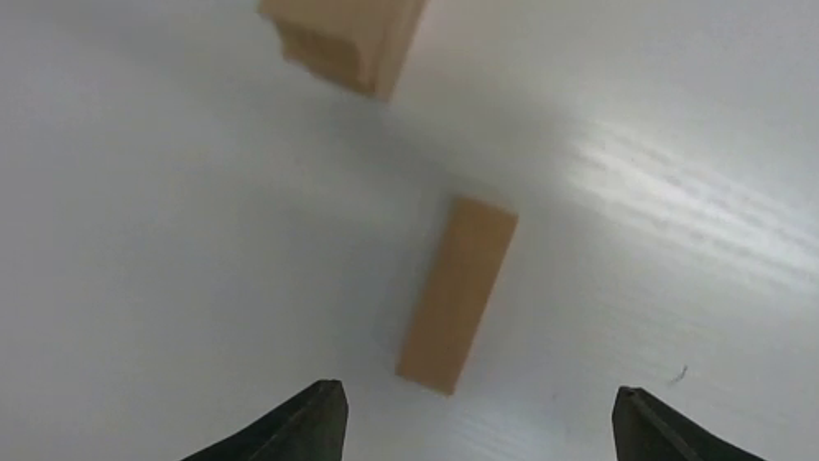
The longest visible dimension of the wooden block at pixel x=479, y=232 is 7.8 cm.
For the wooden block at pixel x=479, y=232, the width is 2.5 cm.
Along the camera's viewing axis, the wooden block at pixel x=479, y=232 is 25.1 cm out.
